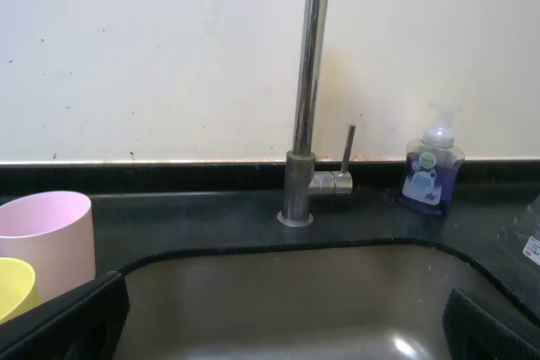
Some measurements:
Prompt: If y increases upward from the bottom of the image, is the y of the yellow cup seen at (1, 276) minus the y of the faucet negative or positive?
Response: negative

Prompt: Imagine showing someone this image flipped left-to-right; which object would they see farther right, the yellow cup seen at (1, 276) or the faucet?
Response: the yellow cup

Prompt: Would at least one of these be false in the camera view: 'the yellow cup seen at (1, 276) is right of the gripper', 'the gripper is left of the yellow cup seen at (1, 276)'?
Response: yes

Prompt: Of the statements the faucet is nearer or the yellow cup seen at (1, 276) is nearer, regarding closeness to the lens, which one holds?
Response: the yellow cup is nearer

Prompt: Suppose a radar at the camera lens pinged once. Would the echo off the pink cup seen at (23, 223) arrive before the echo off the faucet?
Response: yes

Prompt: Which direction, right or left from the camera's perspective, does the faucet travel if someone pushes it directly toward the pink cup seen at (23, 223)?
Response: left

